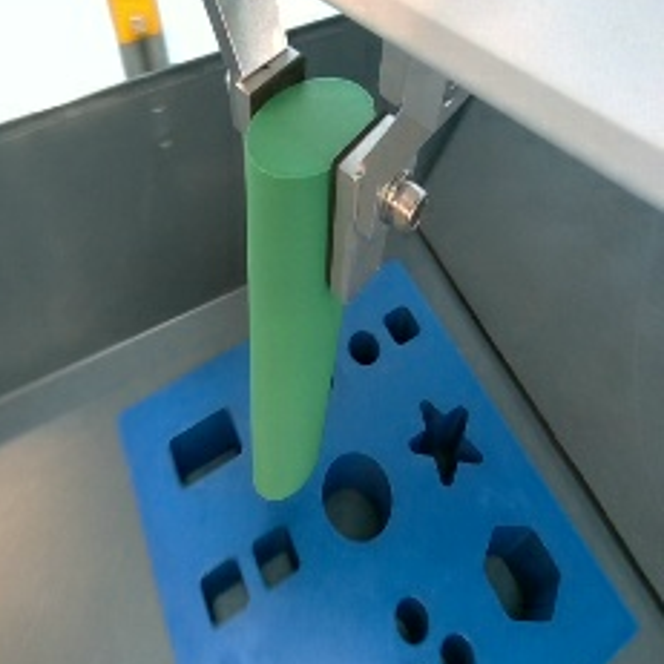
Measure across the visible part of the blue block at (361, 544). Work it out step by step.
True size: about 22.5 cm
Edges: (176, 652), (522, 452)
Size in pixels = sqrt((522 - 176)^2 + (652 - 452)^2) = 400 px
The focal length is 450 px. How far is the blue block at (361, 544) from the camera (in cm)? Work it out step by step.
Depth = focal length * true size / size in pixels = 450 * 22.5 / 400 = 25.3 cm
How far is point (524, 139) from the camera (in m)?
0.365
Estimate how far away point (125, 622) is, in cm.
28.8
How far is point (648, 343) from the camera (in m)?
0.298
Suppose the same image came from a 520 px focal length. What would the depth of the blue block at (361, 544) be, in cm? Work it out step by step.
Depth = focal length * true size / size in pixels = 520 * 22.5 / 400 = 29.2 cm
